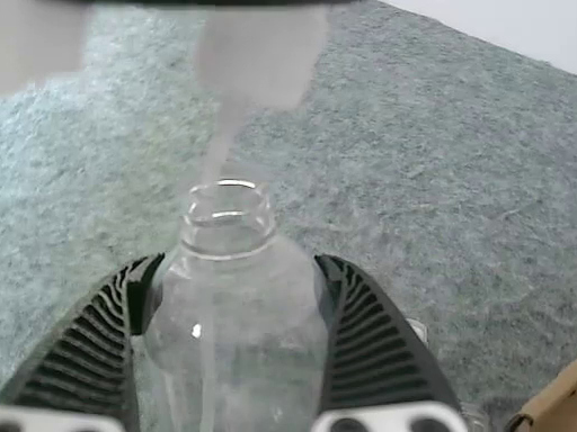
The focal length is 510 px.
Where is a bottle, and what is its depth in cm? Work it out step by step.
Location: (230, 262)
Edges: (147, 299), (330, 299)
Span in pixels = 330 - 147 = 183 px
Real span: about 4.2 cm
Depth = focal length * real span / span in pixels = 510 * 4.2 / 183 = 11.7 cm
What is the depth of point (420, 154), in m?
0.34
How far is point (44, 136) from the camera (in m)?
0.36
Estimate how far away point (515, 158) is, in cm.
34.0
